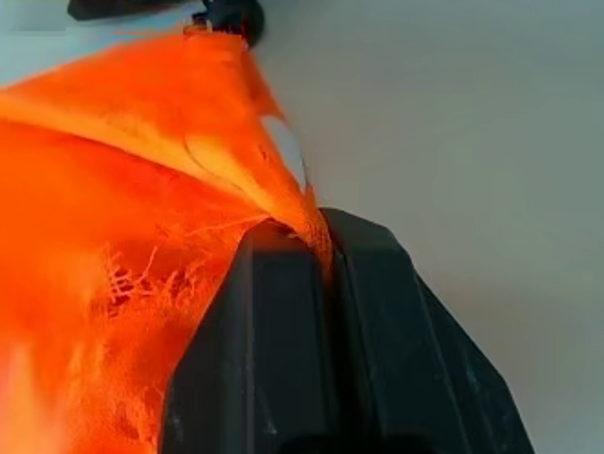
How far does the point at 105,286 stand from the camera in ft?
0.356

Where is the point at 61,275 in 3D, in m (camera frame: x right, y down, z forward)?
(-0.038, 0.008, 0.113)

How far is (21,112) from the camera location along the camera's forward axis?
0.136 m

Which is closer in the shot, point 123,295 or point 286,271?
point 286,271

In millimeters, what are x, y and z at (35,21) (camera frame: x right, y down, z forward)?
(-96, -74, 250)

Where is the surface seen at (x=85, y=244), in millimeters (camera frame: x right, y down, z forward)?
(-35, 3, 114)

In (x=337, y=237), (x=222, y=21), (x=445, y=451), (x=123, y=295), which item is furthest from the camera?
(x=222, y=21)

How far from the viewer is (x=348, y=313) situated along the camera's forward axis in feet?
0.239

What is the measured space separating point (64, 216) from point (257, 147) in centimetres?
3.9

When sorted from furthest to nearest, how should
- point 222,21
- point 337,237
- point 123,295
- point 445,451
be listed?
point 222,21 > point 123,295 > point 337,237 > point 445,451

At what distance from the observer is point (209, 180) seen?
4.22 inches

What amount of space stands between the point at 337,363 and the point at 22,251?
0.227ft

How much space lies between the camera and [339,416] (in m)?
0.069

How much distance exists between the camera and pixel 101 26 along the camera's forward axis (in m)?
0.234

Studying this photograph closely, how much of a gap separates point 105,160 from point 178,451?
7.2 centimetres

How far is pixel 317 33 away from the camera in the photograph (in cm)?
20.1

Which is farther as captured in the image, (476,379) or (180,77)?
(180,77)

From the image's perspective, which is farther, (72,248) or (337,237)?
(72,248)

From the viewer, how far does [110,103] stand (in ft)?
0.404

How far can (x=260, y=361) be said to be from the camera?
0.067 m

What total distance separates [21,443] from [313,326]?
0.064m
